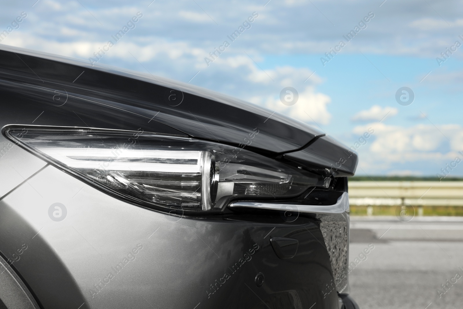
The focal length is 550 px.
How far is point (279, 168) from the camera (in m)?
1.022
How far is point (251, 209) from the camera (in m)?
0.957
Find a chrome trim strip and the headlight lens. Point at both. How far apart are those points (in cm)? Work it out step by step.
Chrome trim strip: pixel (300, 208), depth: about 101.6 cm
Headlight lens: pixel (166, 167), depth: about 92.2 cm
Difference across the image: about 24.8 cm
Depth difference = 101.6 - 92.2 = 9.4 cm
Straight-line distance = sqrt(difference across the image^2 + depth difference^2) = sqrt(24.8^2 + 9.4^2) = 26.5 cm
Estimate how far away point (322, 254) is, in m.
1.053
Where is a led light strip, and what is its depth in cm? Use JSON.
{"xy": [125, 155], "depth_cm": 92.0}
